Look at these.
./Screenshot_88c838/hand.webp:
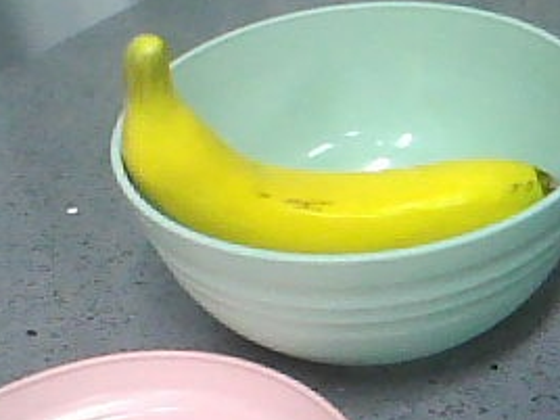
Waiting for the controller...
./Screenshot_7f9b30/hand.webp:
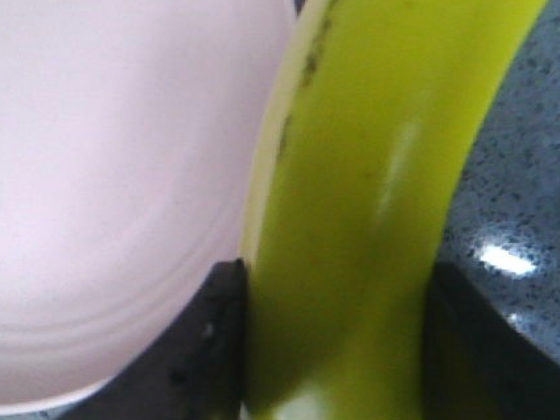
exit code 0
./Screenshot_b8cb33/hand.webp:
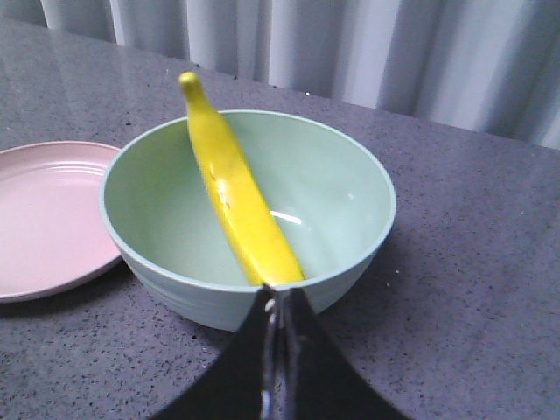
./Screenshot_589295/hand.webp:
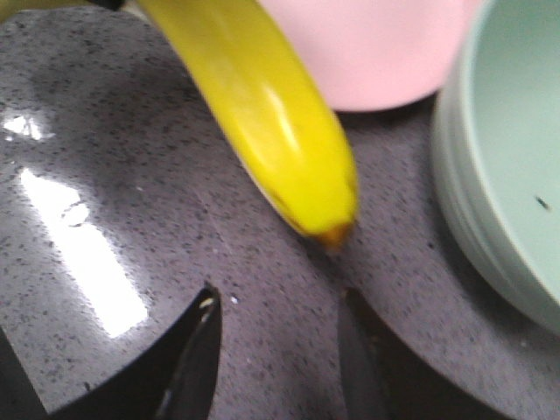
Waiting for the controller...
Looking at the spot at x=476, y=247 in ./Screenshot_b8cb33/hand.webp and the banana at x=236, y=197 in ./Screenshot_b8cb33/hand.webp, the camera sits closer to the banana at x=236, y=197 in ./Screenshot_b8cb33/hand.webp.
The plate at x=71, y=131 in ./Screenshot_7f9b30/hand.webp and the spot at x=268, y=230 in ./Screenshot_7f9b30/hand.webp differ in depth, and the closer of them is the spot at x=268, y=230 in ./Screenshot_7f9b30/hand.webp.
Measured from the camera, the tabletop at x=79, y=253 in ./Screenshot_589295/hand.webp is 22.0 centimeters away.
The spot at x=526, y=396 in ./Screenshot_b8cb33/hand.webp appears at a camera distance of 28.5 centimeters.
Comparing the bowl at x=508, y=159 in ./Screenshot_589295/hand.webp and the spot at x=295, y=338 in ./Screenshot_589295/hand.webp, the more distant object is the bowl at x=508, y=159 in ./Screenshot_589295/hand.webp.
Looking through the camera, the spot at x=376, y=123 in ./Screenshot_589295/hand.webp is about 26.7 centimeters away.
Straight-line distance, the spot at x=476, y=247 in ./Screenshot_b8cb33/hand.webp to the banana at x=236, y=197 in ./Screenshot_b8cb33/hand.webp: 22.9 centimeters.
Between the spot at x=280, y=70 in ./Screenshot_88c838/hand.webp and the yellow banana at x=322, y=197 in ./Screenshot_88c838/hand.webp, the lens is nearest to the yellow banana at x=322, y=197 in ./Screenshot_88c838/hand.webp.
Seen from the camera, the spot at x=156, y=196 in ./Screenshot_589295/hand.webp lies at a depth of 23.4 centimeters.
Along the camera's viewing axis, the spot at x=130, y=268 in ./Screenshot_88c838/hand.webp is 49.6 centimeters out.
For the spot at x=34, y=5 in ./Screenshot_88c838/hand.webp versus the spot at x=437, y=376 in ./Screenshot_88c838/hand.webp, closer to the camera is the spot at x=437, y=376 in ./Screenshot_88c838/hand.webp.
